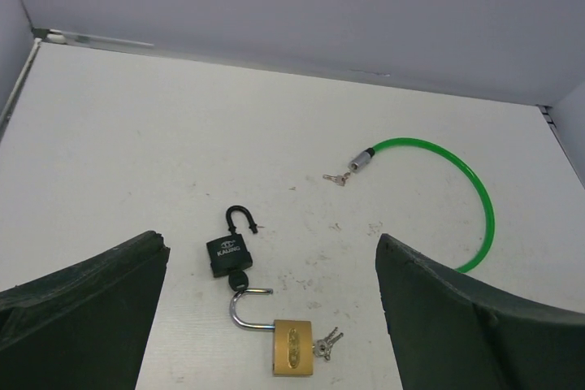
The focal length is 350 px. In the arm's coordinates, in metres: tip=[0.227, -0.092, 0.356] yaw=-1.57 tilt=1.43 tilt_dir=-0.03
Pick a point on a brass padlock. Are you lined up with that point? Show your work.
Brass padlock: pixel (292, 355)
Spot straight below the gripper: (218, 351)
Offset right in the image ≈ 0.093 m
Offset up in the image ≈ -0.003 m
Image right, in the arm's axes = (cos(yaw), sin(yaw)) = (cos(-1.57), sin(-1.57)) = (0.001, -1.000)
Image up, in the arm's axes = (-sin(yaw), cos(yaw)) = (1.000, 0.001)
Move = offset right * image right + offset up * image up = 0.093 * (0.001, -1.000) + (-0.003) * (1.000, 0.001) = (-0.003, -0.093) m
Target = tip + move = (0.227, -0.092) + (-0.003, -0.093) = (0.224, -0.185) m
Distance to move = sqrt((-0.003)^2 + (-0.093)^2) = 0.093 m
Lined up (within 0.02 m)? 0.093 >= 0.02, so no
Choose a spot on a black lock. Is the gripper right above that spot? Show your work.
Black lock: pixel (230, 256)
Spot straight below the gripper: (218, 351)
Offset right in the image ≈ 0.003 m
Offset up in the image ≈ 0.119 m
Image right, in the arm's axes = (cos(yaw), sin(yaw)) = (cos(-1.57), sin(-1.57)) = (0.001, -1.000)
Image up, in the arm's axes = (-sin(yaw), cos(yaw)) = (1.000, 0.001)
Move = offset right * image right + offset up * image up = 0.003 * (0.001, -1.000) + 0.119 * (1.000, 0.001) = (0.119, -0.003) m
Target = tip + move = (0.227, -0.092) + (0.119, -0.003) = (0.346, -0.095) m
Distance to move = sqrt(0.119^2 + (-0.003)^2) = 0.119 m
Lined up (within 0.02 m)? 0.119 >= 0.02, so no
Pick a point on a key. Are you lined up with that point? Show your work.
Key: pixel (323, 344)
Spot straight below the gripper: (218, 351)
Offset right in the image ≈ 0.140 m
Offset up in the image ≈ 0.013 m
Image right, in the arm's axes = (cos(yaw), sin(yaw)) = (cos(-1.57), sin(-1.57)) = (0.001, -1.000)
Image up, in the arm's axes = (-sin(yaw), cos(yaw)) = (1.000, 0.001)
Move = offset right * image right + offset up * image up = 0.140 * (0.001, -1.000) + 0.013 * (1.000, 0.001) = (0.013, -0.140) m
Target = tip + move = (0.227, -0.092) + (0.013, -0.140) = (0.240, -0.232) m
Distance to move = sqrt(0.013^2 + (-0.140)^2) = 0.141 m
Lined up (within 0.02 m)? 0.141 >= 0.02, so no
